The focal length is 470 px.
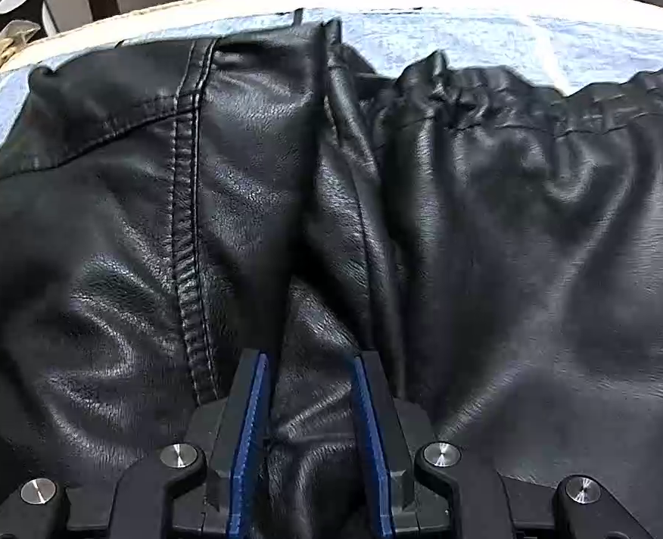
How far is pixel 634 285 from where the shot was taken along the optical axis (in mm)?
125

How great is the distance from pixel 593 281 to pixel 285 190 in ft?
0.325

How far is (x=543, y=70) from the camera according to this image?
0.236m

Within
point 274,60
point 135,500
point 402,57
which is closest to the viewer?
point 135,500

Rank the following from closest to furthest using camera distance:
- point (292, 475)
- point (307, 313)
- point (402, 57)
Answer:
1. point (292, 475)
2. point (307, 313)
3. point (402, 57)

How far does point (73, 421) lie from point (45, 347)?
27 mm

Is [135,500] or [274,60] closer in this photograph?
[135,500]

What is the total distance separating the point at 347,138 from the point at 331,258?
45 millimetres

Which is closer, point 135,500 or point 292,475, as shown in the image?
point 135,500

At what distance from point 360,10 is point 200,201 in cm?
25.7

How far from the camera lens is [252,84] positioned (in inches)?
5.92

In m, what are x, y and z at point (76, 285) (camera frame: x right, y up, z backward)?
(-0.078, -0.005, -0.128)

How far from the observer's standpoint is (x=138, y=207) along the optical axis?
13.7 centimetres

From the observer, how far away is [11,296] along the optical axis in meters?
0.132

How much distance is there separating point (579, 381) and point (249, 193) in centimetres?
11.0

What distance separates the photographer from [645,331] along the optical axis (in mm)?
118

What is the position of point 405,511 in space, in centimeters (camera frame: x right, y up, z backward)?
(1.3, -4.0, -6.9)

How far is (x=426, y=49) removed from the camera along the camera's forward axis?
262mm

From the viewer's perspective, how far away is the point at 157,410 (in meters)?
0.113

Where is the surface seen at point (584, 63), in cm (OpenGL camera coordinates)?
(15.9, 12.4, -23.7)

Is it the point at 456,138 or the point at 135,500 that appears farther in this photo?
the point at 456,138

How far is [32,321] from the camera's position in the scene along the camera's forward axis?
12.7 centimetres

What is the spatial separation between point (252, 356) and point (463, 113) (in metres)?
0.118
